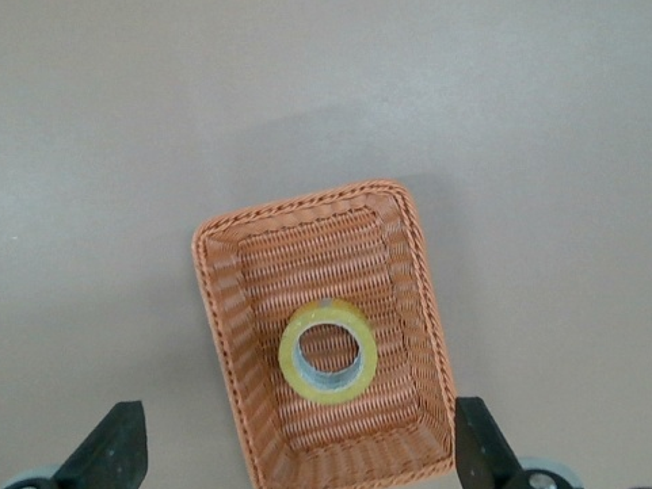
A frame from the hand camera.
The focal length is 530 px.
**Depth estimate for the tape @ (x=328, y=352), please.
A) 53.6 in
B) 11.7 in
C) 25.0 in**
C

**If you stretched a string from the surface at (x=483, y=365) straight to the reddish-brown wicker basket @ (x=224, y=328), how long would it be?
A) 20.6 in
B) 34.9 in
C) 12.2 in
D) 59.2 in**
C

**Work out how far the reddish-brown wicker basket @ (x=224, y=328) is from the camera's viewpoint.
A) 47.8 in
B) 23.0 in
C) 11.1 in**
B

**Tell me by how much the surface at (x=344, y=95) is farther from the camera than the surface at (x=487, y=458).
A) 18.6 in
B) 35.8 in**
A

**The surface at (x=362, y=375) — depth?
A) 95.4 in
B) 23.5 in
C) 11.7 in
D) 47.4 in**
B

